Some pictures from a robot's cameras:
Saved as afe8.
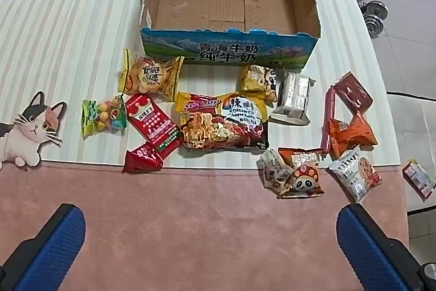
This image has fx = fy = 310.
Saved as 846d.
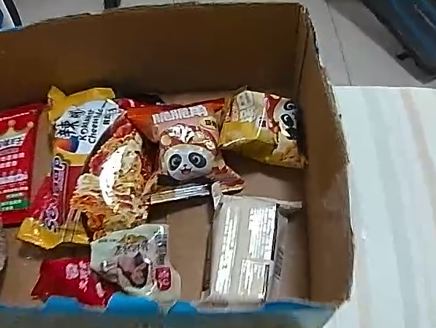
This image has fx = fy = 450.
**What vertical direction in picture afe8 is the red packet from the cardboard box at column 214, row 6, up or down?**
Down.

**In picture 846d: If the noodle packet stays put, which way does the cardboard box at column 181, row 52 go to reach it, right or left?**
Right.

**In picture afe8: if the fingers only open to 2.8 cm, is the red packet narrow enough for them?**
No.

